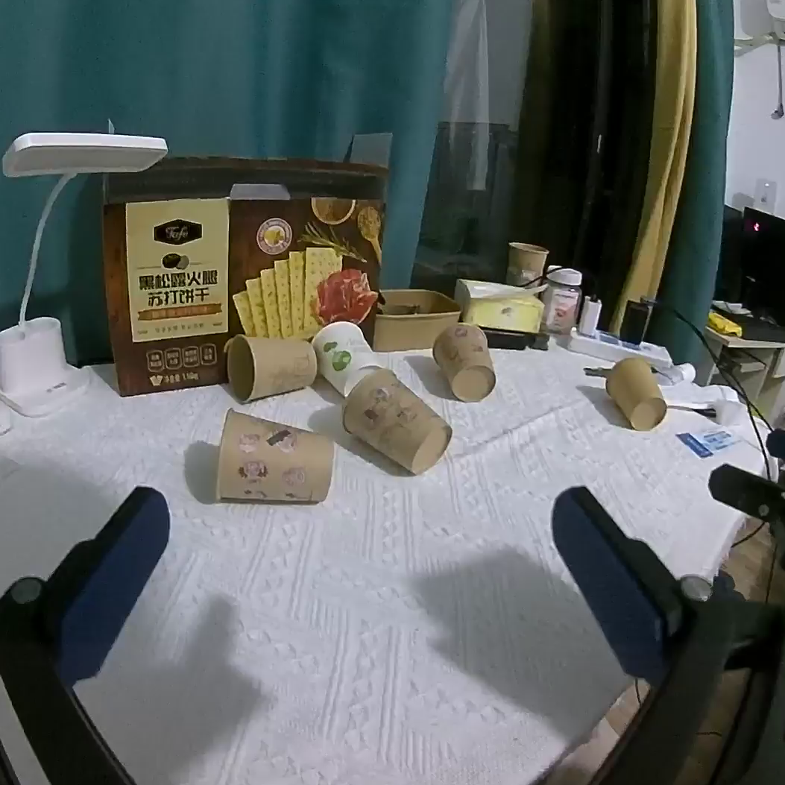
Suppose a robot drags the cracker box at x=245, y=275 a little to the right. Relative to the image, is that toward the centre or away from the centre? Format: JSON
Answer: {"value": "toward the centre"}
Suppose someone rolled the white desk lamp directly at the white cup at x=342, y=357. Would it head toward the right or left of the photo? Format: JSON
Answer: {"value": "right"}
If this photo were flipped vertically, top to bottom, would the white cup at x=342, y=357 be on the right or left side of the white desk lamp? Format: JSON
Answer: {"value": "right"}
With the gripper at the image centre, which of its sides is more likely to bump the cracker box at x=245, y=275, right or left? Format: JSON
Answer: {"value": "left"}
